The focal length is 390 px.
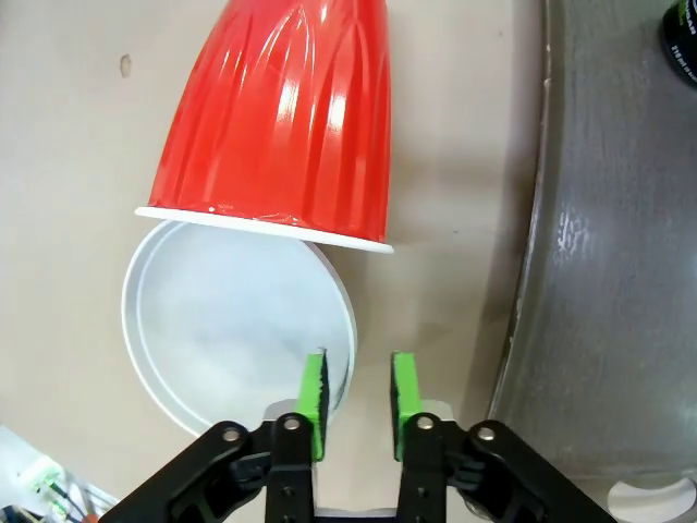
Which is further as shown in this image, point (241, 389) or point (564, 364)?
point (241, 389)

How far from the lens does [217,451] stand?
3.52 inches

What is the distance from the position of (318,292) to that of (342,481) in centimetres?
12.0

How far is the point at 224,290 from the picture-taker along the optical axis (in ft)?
0.629

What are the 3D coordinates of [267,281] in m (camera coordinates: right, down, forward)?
(-0.040, 0.006, 0.190)

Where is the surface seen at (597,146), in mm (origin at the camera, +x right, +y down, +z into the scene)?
(115, -57, 152)

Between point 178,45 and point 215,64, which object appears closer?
point 215,64

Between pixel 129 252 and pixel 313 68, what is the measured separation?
0.166 metres

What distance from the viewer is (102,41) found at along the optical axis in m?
0.192

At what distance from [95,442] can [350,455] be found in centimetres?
22.3

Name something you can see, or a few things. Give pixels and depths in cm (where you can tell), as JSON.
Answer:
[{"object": "red cup", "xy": [284, 121], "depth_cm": 11.4}, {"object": "small white bowl", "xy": [223, 328], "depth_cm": 19.9}, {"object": "black can", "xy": [683, 45]}]

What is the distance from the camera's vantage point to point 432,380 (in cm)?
19.1

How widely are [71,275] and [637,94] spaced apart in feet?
1.172

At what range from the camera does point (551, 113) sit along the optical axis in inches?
6.04

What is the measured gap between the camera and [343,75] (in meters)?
0.119

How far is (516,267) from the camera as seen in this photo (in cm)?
17.3

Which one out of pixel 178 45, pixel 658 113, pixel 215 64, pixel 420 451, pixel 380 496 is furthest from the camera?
pixel 380 496

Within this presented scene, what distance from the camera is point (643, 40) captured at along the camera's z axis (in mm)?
134
